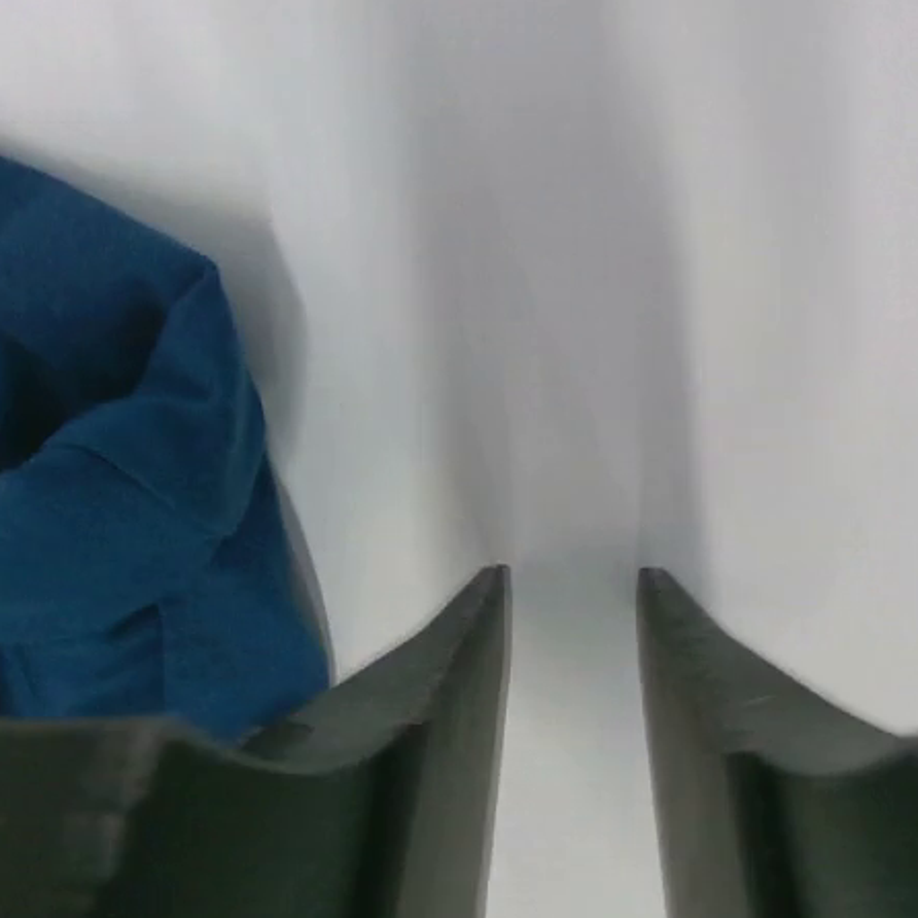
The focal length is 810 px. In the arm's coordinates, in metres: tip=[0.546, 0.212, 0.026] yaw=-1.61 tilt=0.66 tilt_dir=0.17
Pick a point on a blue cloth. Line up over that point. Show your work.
Blue cloth: at (101, 569)
Where the gripper would land: (575, 577)
Offset right in the image ≈ -0.067 m
Offset up in the image ≈ 0.011 m
Image right, in the arm's axes = (cos(yaw), sin(yaw)) = (cos(-1.61), sin(-1.61)) = (-0.039, -0.999)
Image up, in the arm's axes = (-sin(yaw), cos(yaw)) = (0.999, -0.039)
Move = offset right × image right + offset up × image up = -0.067 × (-0.039, -0.999) + 0.011 × (0.999, -0.039) = (0.014, 0.067) m
Goal = tip + move = (0.546, 0.212) + (0.014, 0.067) = (0.560, 0.279) m
Distance to move = √(0.014² + 0.067²) = 0.068 m
Already lined up (within 0.02 m)? 0.068 ≥ 0.02, so no
